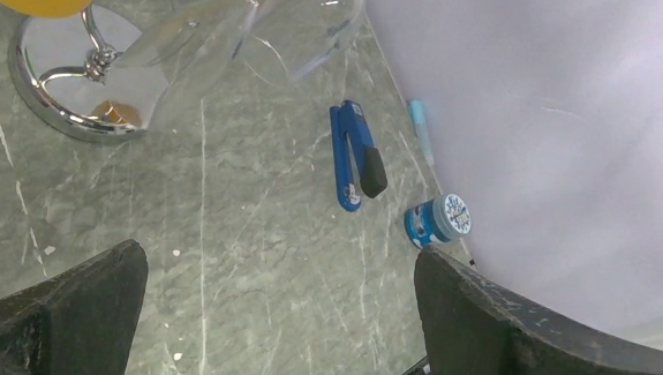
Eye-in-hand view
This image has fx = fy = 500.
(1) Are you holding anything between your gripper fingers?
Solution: No, nothing.
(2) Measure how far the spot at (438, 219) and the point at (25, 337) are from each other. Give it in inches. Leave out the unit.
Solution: 24.9
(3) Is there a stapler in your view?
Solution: Yes, there is.
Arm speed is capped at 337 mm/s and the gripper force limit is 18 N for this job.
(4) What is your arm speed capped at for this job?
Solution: 337 mm/s
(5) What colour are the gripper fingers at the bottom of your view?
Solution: Black or dark grey.
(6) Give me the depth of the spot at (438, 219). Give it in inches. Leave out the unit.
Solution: 26.8
